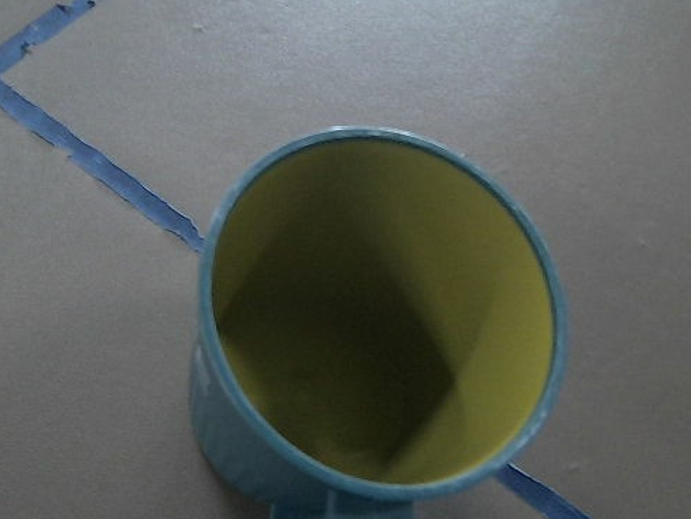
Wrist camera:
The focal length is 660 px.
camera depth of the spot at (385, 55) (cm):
30.4
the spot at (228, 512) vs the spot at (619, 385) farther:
spot at (619, 385)
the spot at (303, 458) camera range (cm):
12.1
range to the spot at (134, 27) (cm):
27.2
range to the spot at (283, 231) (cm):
18.6
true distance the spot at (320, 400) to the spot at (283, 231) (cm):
6.5
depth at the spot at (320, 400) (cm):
22.0
